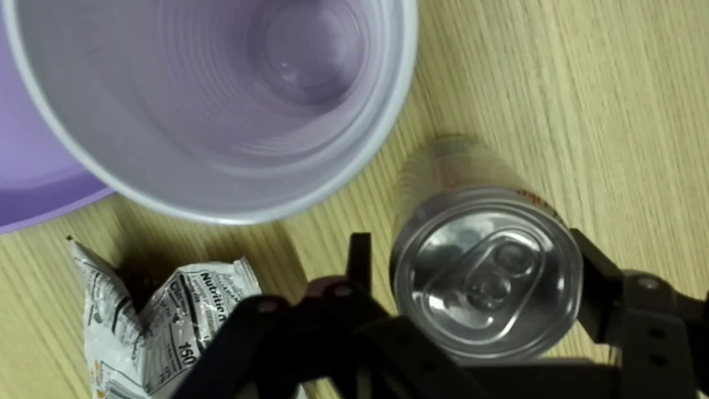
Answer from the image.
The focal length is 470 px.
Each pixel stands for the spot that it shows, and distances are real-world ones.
[request] Distance between point (222, 264) and point (529, 60) please
Reply in plain English.
[reply] That's roughly 17.1 cm.
[request] So how far away from us is point (561, 288) in this picture? Reply in plain English.
[reply] It's 13.4 cm away.
[request] I need the actual distance from point (59, 188) to the silver soda can at (486, 295), not the on-screen one. Reply in plain English.
[reply] Estimated: 21.4 cm.
[request] Looking at this photo, is the magenta cup at (212, 107) farther from the camera than the silver soda can at (486, 295)? (yes/no)
[reply] yes
[request] Checking: how far is point (5, 244) from my camera right now? Reply in plain English.
[reply] That's 26.2 cm.
[request] Find the distance between point (222, 264) and the camera. Reply in plain English.
[reply] 22.4 cm, roughly.
